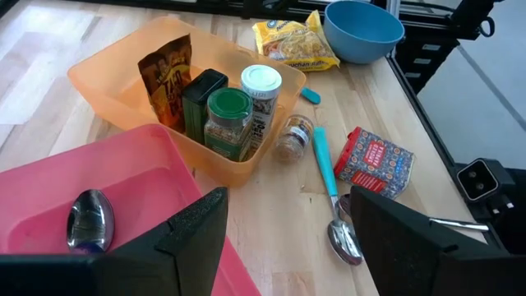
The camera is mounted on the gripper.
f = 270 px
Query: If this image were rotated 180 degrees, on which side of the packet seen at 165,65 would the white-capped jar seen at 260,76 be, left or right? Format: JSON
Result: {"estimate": "left"}
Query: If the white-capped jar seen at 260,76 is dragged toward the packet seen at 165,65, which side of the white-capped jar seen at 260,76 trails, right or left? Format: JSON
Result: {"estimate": "right"}
